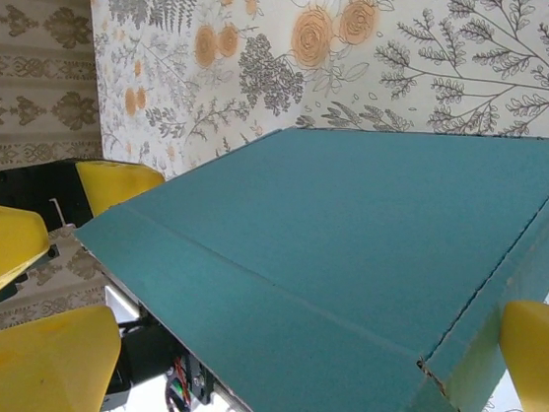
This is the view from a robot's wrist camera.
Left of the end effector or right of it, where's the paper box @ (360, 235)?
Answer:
right
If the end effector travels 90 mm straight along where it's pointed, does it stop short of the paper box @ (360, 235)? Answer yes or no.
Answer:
no
